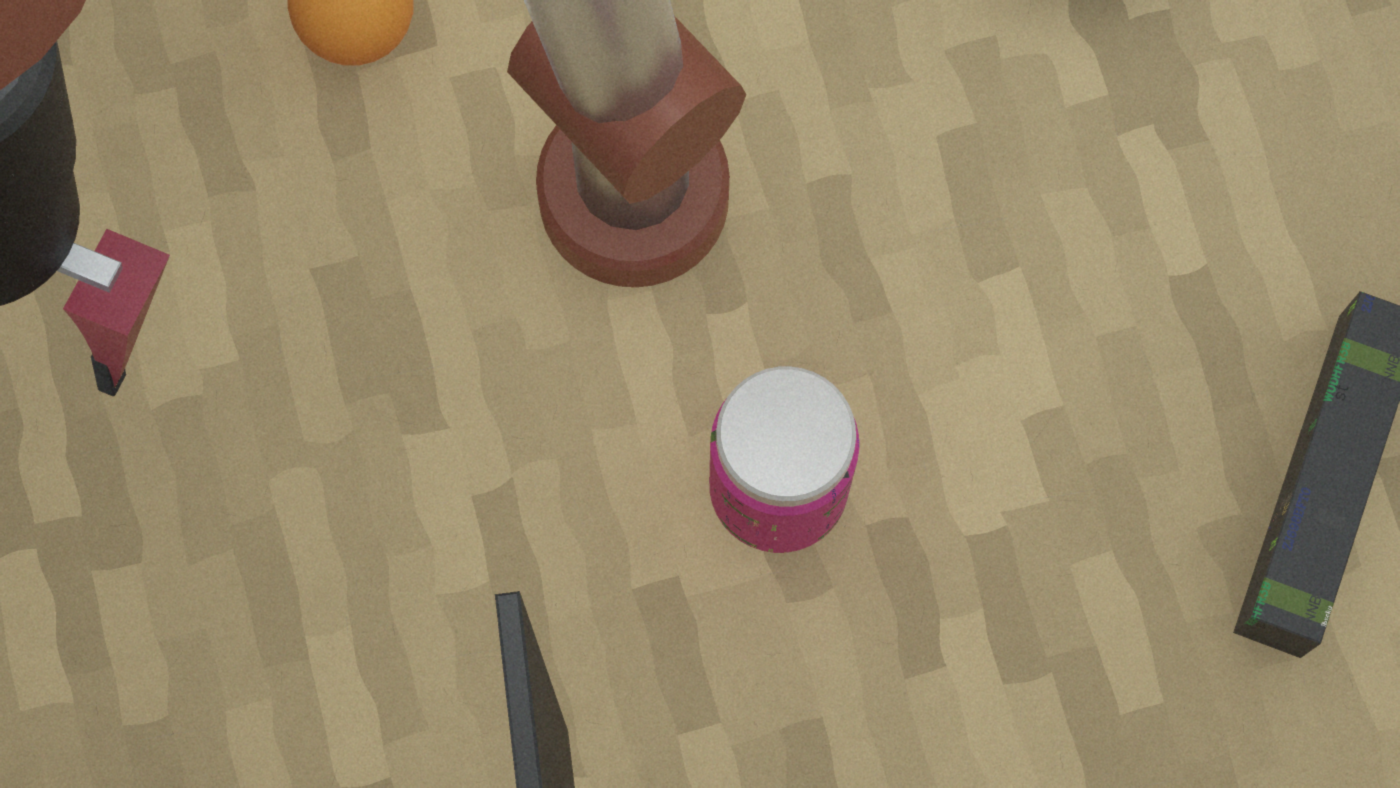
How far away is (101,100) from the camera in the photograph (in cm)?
133.1

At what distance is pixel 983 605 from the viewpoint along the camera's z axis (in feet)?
4.130

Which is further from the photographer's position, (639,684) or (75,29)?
(75,29)

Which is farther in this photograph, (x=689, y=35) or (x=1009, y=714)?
(x=1009, y=714)

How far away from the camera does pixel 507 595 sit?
0.787 m

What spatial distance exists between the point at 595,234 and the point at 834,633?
0.775ft

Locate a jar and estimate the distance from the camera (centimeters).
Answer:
(782, 459), 116.5 centimeters

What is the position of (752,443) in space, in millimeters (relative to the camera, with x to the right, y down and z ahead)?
(25, 23, 1167)

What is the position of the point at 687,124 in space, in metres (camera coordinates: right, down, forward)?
(-0.006, -0.122, 1.134)

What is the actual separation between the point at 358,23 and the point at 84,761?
398mm

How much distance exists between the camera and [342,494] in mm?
1273

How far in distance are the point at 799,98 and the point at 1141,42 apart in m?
0.187

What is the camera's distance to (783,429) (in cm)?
116.9

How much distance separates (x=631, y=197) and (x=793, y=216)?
175 mm

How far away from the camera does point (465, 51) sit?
4.393 ft

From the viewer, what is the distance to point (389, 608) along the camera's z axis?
1.258 meters

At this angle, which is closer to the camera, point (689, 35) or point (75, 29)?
point (689, 35)

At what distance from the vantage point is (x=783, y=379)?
117.5 centimetres
